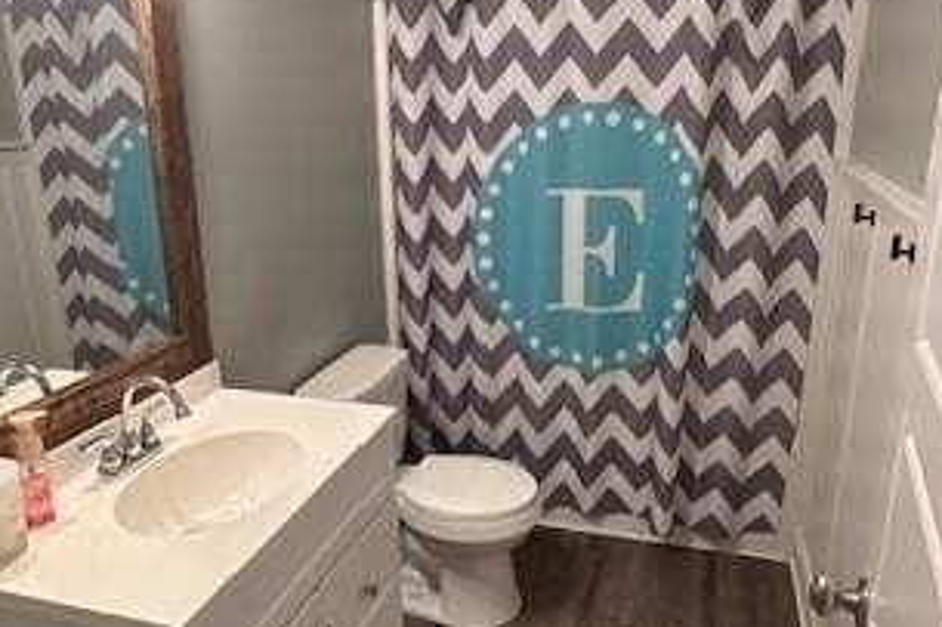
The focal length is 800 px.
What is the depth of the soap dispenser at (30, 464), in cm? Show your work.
Opposite edges: (22, 412), (42, 528)
Real size ≈ 18.4 cm
Size in pixels = √((42 - 22)² + (528 - 412)²) = 118 px
Distance from the camera = focal length · real size / size in pixels = 800 · 18.4 / 118 = 124.7 cm
